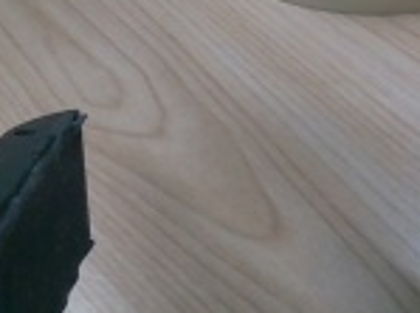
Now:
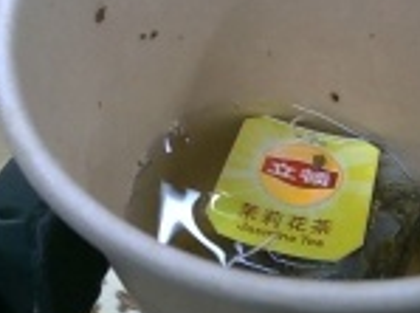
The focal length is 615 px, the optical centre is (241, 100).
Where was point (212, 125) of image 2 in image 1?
out of view
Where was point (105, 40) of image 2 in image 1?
out of view
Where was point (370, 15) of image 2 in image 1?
out of view
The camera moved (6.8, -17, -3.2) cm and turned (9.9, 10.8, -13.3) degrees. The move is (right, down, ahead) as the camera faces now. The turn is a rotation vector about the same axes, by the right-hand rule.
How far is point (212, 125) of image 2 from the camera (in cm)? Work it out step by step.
Same point in image 1: out of view, so can't triangulate
Depth by eye ≈ 13.4 cm
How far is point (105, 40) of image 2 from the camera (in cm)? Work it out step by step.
Same point in image 1: out of view, so can't triangulate
Depth by eye ≈ 8.9 cm
